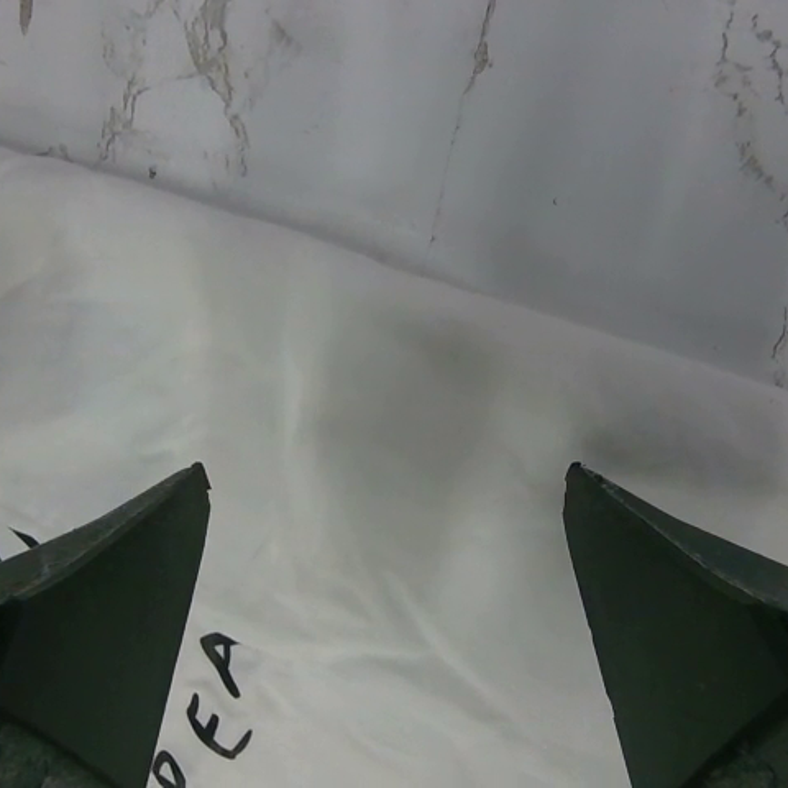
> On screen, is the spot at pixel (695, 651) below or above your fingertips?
Below.
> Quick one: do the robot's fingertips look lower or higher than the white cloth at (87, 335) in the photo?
Lower.
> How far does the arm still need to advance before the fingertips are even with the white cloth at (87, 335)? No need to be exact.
About 0.06 metres.
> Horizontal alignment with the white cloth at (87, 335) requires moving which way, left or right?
Left.
